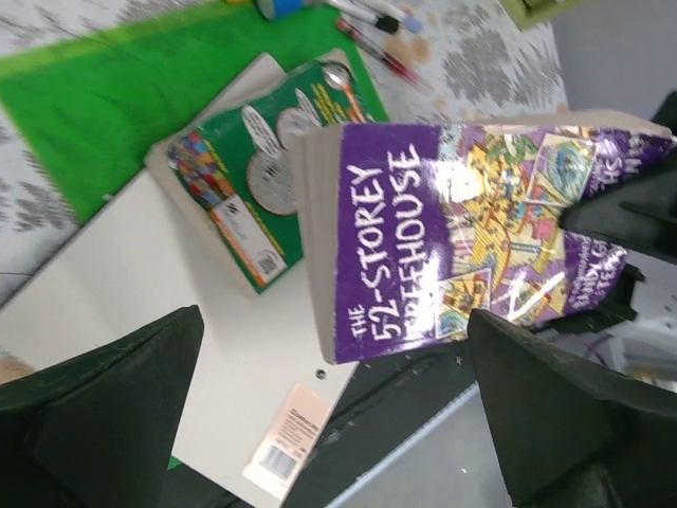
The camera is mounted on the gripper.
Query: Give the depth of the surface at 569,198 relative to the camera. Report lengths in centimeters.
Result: 26.5 cm
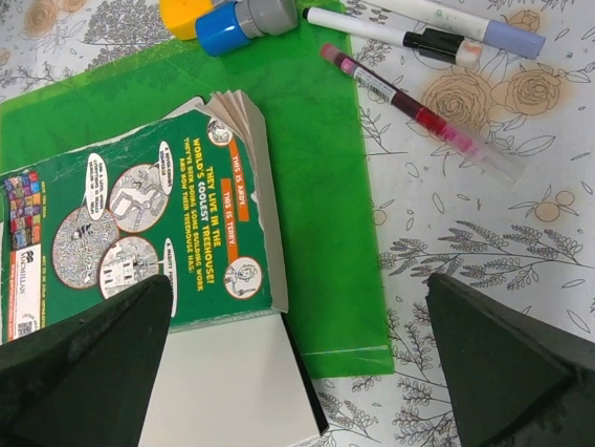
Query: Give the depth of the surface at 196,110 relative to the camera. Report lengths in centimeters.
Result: 28.1 cm
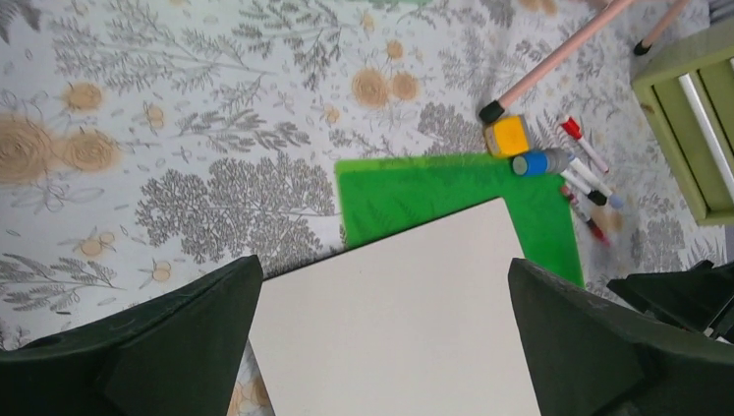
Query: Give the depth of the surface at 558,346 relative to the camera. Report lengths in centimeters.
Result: 10.4 cm
